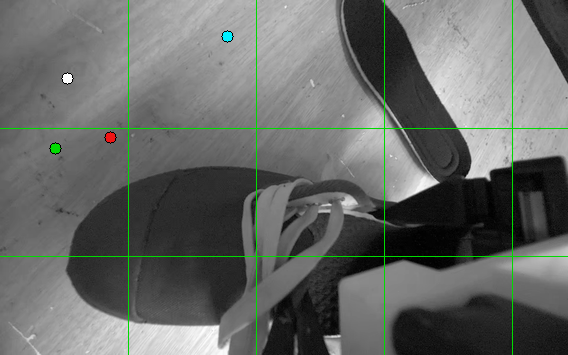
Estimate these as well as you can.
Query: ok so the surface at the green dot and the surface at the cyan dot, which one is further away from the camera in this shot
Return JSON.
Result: {"answer": "surface at the cyan dot"}
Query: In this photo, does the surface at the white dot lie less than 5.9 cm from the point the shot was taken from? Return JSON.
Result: {"answer": false}
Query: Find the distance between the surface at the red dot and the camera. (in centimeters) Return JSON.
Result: {"answer_cm": 15.3}
